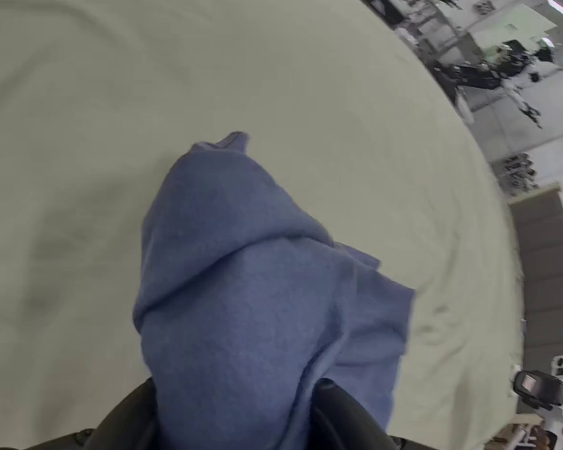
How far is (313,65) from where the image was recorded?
0.315m

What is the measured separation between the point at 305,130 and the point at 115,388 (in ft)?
0.827

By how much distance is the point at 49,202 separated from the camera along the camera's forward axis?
11.1 centimetres

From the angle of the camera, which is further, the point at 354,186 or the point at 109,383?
the point at 354,186

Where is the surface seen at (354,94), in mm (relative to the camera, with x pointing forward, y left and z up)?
(352, -105, 183)

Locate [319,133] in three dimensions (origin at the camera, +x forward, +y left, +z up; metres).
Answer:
(0.266, -0.039, 0.091)

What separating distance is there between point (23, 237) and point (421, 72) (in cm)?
102.8

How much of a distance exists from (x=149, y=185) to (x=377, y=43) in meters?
0.672

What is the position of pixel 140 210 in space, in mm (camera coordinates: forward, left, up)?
(142, 79, 10)

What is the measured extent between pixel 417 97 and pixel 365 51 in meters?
0.193

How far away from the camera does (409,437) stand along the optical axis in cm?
23.6

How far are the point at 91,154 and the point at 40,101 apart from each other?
0.058 m

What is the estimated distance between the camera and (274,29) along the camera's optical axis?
0.298 m

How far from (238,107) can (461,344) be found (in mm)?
462

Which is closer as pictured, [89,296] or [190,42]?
[89,296]

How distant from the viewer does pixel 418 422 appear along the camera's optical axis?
0.251 m

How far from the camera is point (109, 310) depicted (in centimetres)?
11.6

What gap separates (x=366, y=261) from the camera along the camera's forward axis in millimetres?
248

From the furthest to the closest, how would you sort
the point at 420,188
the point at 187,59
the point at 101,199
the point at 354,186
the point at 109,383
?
1. the point at 420,188
2. the point at 354,186
3. the point at 187,59
4. the point at 101,199
5. the point at 109,383

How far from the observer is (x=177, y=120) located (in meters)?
0.175

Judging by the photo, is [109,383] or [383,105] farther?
[383,105]

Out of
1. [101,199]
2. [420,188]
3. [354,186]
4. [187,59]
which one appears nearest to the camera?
[101,199]

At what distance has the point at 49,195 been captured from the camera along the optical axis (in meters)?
0.112
